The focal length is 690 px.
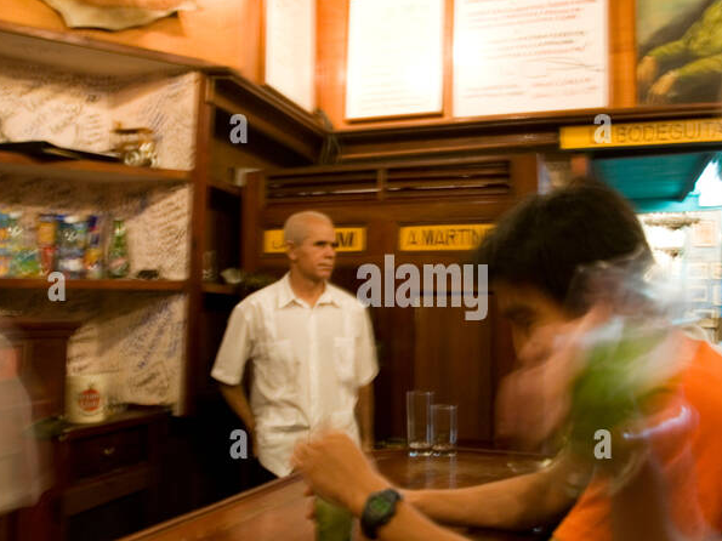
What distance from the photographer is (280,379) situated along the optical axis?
3.49 metres

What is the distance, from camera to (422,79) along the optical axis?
432 centimetres

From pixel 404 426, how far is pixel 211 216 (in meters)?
1.61

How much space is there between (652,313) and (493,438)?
2885 mm

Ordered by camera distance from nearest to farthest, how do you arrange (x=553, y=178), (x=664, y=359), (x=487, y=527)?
(x=664, y=359) < (x=487, y=527) < (x=553, y=178)

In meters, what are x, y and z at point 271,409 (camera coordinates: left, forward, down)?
(0.45, 3.54, 0.73)

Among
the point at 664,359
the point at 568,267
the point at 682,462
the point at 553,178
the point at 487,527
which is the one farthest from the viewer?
the point at 553,178

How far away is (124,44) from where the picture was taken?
3.46m

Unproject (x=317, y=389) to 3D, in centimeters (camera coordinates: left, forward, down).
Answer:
(21, 350, 62)

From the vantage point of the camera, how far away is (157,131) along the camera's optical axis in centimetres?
372

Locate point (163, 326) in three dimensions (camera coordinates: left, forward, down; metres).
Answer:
(1.00, 3.61, 0.31)

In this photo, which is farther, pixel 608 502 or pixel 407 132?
pixel 407 132

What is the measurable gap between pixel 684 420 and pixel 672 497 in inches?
4.8

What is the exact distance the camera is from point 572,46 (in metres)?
3.97

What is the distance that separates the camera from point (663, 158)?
3.84 metres

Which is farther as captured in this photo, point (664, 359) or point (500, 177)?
point (500, 177)

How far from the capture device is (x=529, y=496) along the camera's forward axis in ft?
5.10

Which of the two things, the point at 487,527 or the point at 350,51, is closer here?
the point at 487,527

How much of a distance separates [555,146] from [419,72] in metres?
0.98

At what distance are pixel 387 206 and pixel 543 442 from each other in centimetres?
313

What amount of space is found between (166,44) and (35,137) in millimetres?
791

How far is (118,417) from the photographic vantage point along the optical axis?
10.8 feet

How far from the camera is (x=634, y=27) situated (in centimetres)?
393
